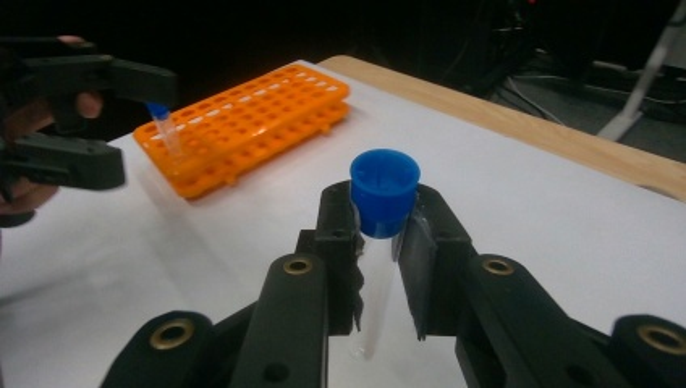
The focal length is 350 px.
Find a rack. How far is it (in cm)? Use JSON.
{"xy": [249, 122], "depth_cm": 39.9}
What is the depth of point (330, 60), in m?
0.674
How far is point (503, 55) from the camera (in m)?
1.730
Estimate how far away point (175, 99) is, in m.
0.249
